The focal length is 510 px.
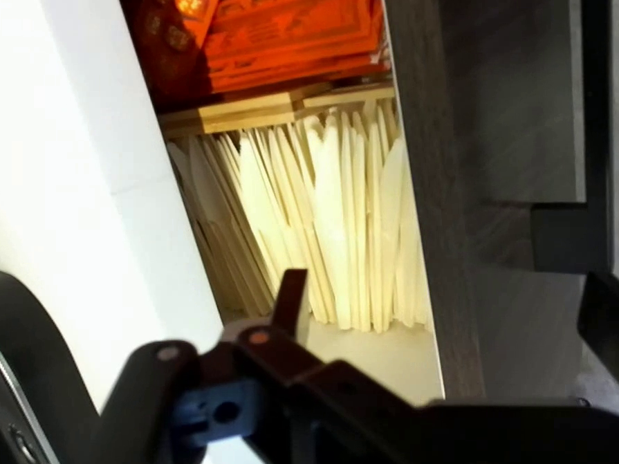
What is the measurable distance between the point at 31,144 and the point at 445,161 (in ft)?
0.728

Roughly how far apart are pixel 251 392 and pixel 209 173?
0.280 metres

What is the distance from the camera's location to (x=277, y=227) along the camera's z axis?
0.358m

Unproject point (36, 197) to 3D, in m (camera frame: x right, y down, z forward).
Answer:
(-0.158, -0.020, 0.309)

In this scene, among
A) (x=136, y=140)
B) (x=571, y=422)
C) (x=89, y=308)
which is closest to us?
(x=571, y=422)

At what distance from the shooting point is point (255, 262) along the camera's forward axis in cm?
39.2

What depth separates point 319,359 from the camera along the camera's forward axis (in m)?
0.104

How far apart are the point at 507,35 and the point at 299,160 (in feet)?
0.480

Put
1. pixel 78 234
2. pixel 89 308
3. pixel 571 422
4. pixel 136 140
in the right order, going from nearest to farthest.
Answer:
pixel 571 422 → pixel 136 140 → pixel 78 234 → pixel 89 308

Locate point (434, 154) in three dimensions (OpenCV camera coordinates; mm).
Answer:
(46, -29, 184)

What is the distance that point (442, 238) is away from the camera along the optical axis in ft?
0.638

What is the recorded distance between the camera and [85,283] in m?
0.315

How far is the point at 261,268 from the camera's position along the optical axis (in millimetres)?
388

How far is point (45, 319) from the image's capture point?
0.384 meters

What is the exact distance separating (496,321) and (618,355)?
0.084m

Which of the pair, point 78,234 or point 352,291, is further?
point 352,291

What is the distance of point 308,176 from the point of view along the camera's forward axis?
0.321m

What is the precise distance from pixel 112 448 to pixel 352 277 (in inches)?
10.41

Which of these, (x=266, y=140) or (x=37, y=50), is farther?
(x=266, y=140)

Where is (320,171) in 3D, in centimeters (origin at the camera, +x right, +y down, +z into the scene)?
(0.7, -3.8, 31.3)

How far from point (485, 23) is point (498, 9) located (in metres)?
0.015

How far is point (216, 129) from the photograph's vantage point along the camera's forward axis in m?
0.322

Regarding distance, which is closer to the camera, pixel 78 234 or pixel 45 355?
pixel 78 234
